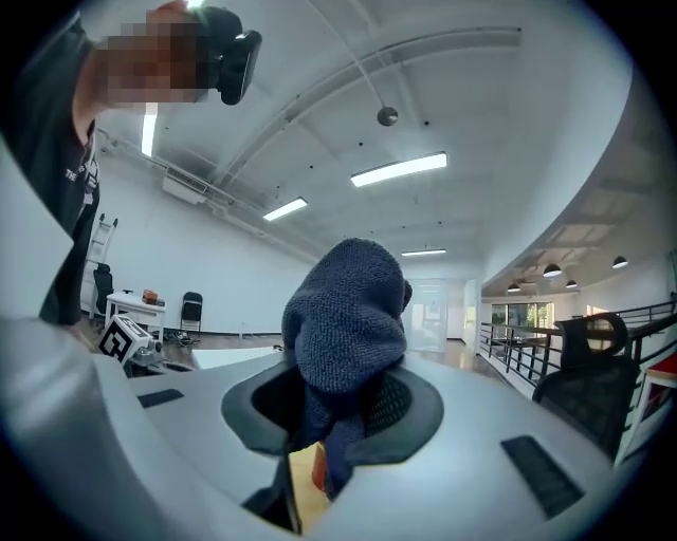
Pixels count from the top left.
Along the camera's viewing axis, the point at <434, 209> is 358.8 cm out.
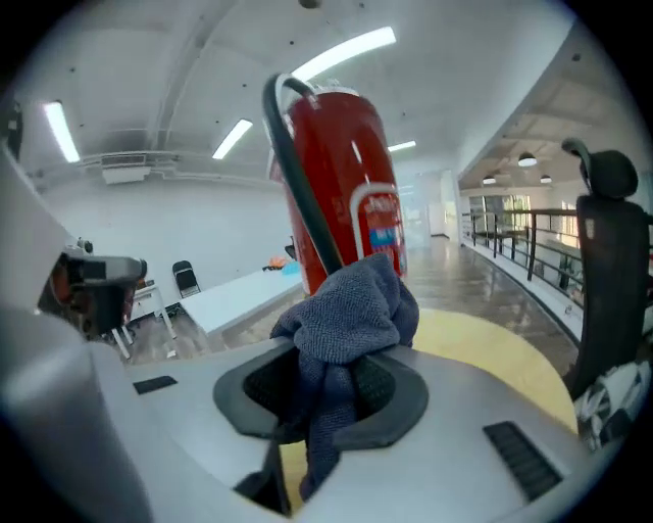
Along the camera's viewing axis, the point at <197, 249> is 317.7 cm out.
